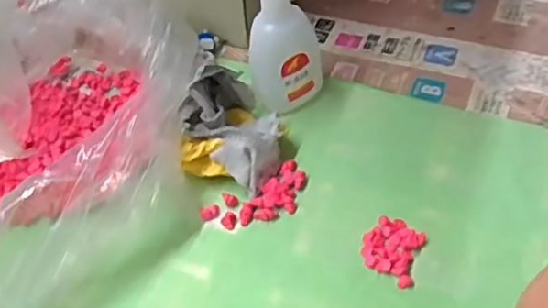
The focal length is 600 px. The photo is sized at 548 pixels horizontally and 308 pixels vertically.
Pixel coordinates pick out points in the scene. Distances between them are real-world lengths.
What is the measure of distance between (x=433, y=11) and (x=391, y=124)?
118 millimetres

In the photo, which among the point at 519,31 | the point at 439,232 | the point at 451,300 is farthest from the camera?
the point at 519,31

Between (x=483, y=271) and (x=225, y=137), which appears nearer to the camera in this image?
(x=483, y=271)

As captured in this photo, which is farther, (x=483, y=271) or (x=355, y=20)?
(x=355, y=20)

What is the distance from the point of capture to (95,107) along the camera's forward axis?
38.4 centimetres

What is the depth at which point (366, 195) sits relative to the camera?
33.3 centimetres

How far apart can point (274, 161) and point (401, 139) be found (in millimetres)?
80

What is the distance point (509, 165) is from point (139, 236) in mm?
207

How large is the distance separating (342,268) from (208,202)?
8.5cm

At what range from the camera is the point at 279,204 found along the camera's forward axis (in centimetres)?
32.7

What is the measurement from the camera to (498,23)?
42.3 centimetres

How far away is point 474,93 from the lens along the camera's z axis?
37.9 centimetres

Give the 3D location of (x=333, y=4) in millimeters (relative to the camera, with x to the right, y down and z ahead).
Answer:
(43, -110, 448)

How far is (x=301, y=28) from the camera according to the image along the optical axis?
35.5cm

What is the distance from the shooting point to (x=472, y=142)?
35.4 centimetres

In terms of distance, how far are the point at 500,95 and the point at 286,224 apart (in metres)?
0.161

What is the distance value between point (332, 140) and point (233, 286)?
4.38 inches

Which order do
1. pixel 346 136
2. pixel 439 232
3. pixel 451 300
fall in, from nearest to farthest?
pixel 451 300 → pixel 439 232 → pixel 346 136

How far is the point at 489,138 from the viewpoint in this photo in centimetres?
35.4

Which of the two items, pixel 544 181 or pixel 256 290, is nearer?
pixel 256 290

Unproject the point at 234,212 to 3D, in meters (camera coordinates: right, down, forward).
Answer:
(-0.022, 0.032, 0.328)

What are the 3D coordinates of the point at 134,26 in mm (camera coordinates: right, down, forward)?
(-88, -81, 378)

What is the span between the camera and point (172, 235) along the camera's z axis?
0.317 meters
